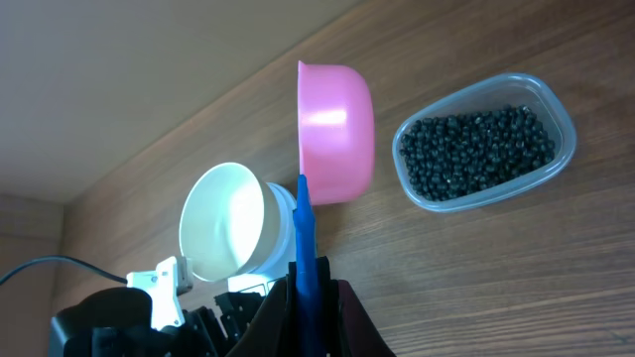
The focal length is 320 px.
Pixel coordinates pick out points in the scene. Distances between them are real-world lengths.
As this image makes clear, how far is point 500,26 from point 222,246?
50.1 cm

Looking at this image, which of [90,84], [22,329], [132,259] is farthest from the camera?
[22,329]

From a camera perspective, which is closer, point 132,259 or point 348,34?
point 348,34

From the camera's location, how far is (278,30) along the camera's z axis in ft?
1.891

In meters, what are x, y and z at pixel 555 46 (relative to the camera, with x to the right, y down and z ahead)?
(0.282, -0.154, 0.372)

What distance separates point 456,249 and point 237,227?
1.056ft

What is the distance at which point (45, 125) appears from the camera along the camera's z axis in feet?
2.199

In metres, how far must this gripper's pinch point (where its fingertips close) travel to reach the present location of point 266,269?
0.396

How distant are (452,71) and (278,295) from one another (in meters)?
0.436

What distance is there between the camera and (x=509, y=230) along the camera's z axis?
34.9 centimetres

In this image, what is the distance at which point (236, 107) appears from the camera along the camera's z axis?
2.156 ft

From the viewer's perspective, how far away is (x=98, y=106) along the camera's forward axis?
2.147ft

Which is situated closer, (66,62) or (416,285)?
(416,285)

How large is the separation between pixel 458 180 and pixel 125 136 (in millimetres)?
737

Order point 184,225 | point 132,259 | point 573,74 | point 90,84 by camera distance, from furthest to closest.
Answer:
point 132,259, point 90,84, point 184,225, point 573,74

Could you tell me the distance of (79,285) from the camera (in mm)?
809

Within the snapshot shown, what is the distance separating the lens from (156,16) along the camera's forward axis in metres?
0.507

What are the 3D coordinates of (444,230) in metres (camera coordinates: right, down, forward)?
(0.157, 0.063, 0.385)

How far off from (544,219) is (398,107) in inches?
8.92

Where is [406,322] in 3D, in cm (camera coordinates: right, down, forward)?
(10.9, 17.2, 38.0)

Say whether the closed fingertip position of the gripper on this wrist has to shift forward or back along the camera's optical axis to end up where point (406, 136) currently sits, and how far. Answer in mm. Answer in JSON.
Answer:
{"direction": "forward", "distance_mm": 268}

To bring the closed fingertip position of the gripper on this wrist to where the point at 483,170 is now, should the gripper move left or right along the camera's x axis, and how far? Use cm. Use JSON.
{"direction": "right", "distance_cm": 17.5}

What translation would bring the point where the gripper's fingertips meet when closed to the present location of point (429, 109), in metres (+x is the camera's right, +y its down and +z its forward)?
(0.127, -0.110, 0.260)

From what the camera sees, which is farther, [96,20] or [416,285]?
[96,20]

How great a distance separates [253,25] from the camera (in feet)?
1.825

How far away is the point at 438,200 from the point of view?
0.330 m

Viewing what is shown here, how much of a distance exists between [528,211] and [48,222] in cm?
116.5
